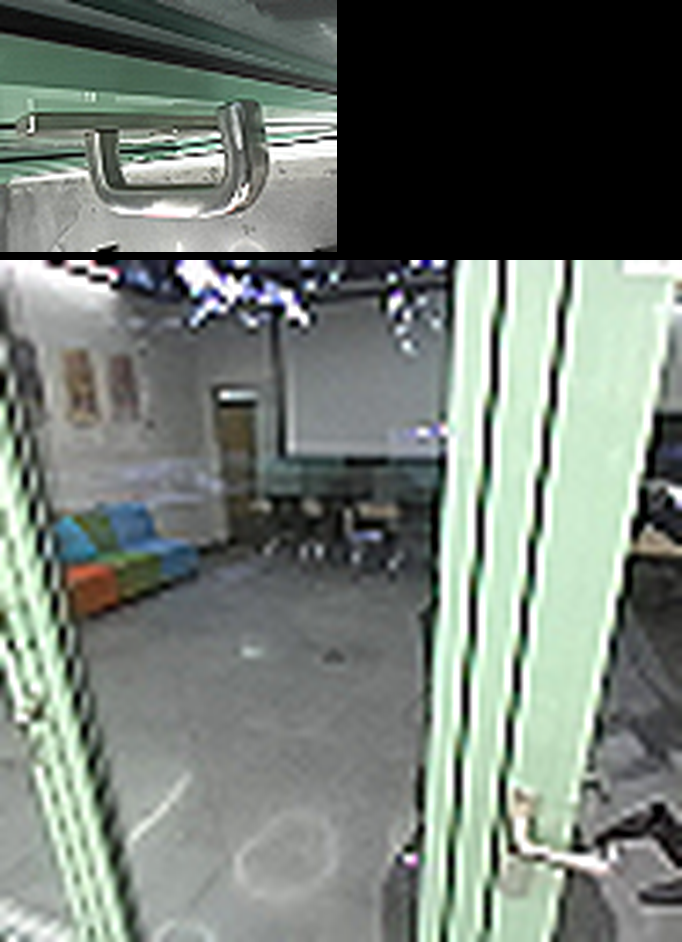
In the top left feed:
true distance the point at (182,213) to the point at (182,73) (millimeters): 85
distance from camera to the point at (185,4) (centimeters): 13.6
